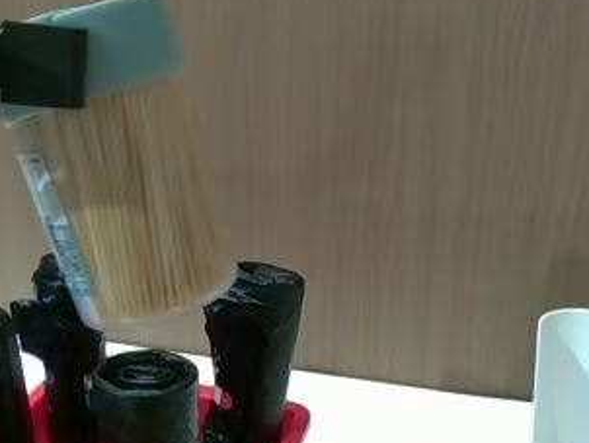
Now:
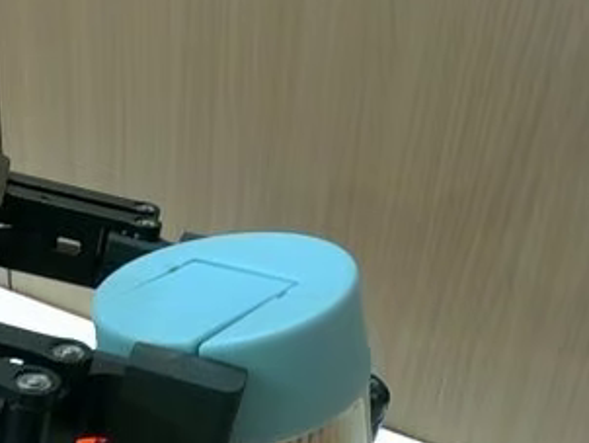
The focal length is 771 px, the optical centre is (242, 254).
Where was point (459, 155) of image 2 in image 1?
[335, 101]
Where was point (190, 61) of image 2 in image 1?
hidden
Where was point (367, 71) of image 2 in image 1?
[244, 41]
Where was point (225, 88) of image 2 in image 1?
hidden
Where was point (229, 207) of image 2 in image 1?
hidden
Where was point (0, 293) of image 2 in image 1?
out of view
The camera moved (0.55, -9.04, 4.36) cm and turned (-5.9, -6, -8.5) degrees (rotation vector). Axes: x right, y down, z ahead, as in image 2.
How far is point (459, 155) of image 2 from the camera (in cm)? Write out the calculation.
Same point in image 1: (335, 101)
Lens distortion: small
Corrected for the turn = (335, 101) rotated by (5.9, 6, 8.5) degrees = (450, 35)
Disparity in y = 35 - 155 = -120 px
Pixels from centre = 35 - 254 = -219 px
Depth = (focal length · move down - pixels from centre · move ahead) / disparity = (771 · (-9.04) - (-219) · 4.36) / (-120) = (-6969.84 - (-954.84)) / (-120) = -6015 / (-120) = 50.1 cm
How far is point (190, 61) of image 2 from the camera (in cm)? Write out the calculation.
Same point in image 1: hidden, so can't triangulate
Depth ≈ 56.9 cm
